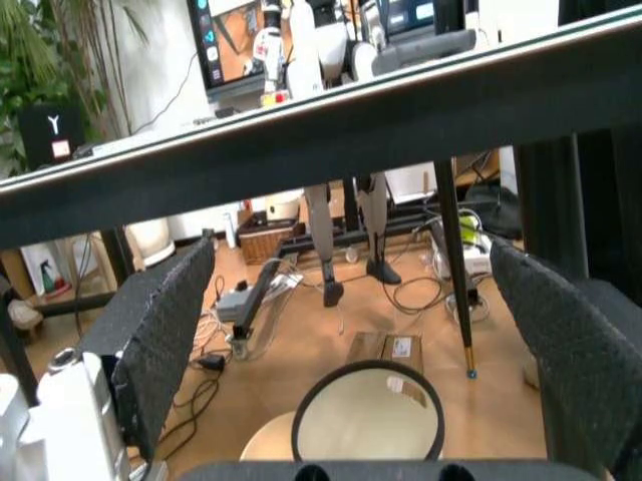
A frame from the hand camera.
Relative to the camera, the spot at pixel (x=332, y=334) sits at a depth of 146 cm.
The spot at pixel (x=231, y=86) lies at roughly 247 cm from the camera.
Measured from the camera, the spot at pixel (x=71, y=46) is 241 cm away.
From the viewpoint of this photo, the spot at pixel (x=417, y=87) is 18 cm away.
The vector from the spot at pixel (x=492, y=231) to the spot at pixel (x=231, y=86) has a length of 195 cm.
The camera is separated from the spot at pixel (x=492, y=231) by 175 cm.
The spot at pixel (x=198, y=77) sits 257 cm from the camera.
